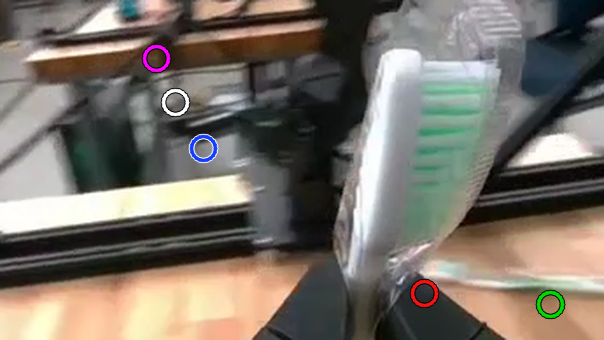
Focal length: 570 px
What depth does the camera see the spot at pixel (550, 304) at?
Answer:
0.45 m
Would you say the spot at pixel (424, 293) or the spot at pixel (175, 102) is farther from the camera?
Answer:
the spot at pixel (175, 102)
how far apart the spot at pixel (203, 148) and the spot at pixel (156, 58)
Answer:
1.11 m
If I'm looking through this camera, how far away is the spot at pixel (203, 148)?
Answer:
2.55 m
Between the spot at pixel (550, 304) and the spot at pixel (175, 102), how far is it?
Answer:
2.63 m
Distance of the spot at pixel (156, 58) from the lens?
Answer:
1.46 m
